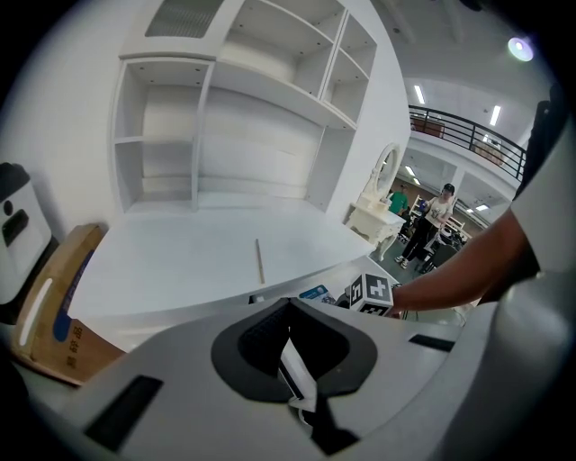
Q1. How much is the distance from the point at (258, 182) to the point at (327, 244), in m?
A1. Straight line: 0.512 m.

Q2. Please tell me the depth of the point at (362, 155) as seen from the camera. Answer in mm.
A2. I'd say 1048 mm.

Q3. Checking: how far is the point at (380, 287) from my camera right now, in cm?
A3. Looks like 22.0 cm.

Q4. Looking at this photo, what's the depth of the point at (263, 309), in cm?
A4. It's 8.4 cm away.

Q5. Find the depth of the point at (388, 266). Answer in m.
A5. Close to 1.925 m.

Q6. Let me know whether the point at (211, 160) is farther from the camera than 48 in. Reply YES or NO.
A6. NO

